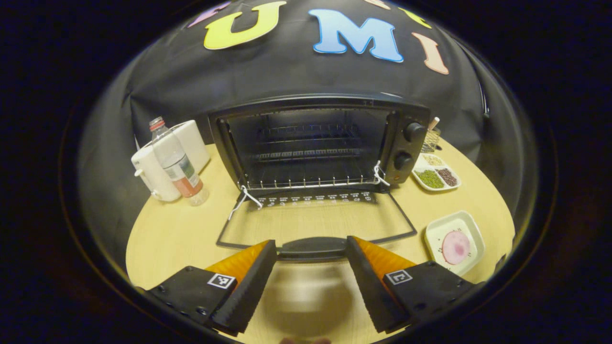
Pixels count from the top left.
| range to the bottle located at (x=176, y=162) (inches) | 8.4 |
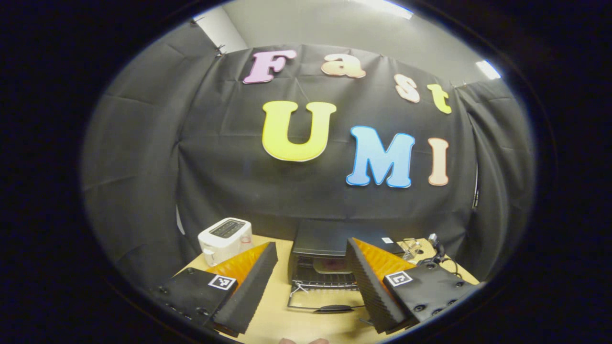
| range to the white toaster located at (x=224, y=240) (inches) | 15.7 |
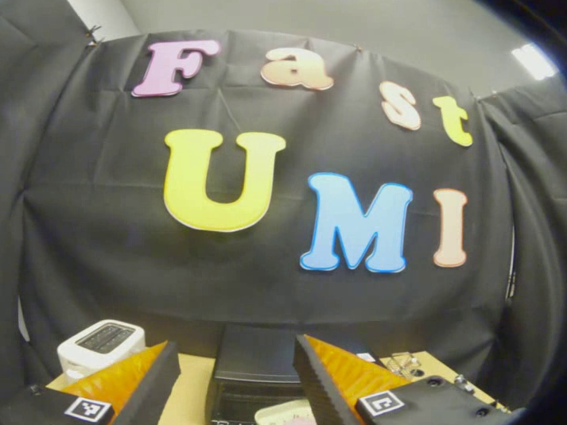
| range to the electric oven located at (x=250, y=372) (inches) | 13.9 |
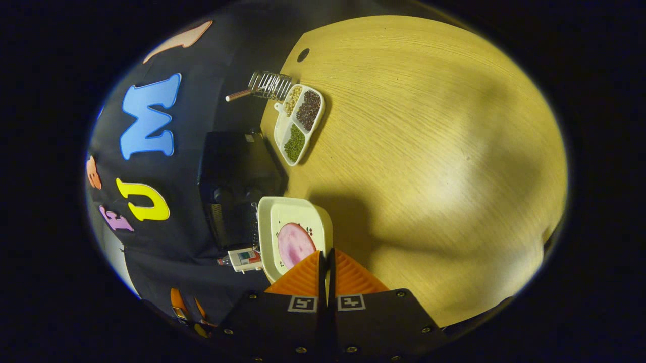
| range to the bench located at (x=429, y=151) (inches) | 4.8 |
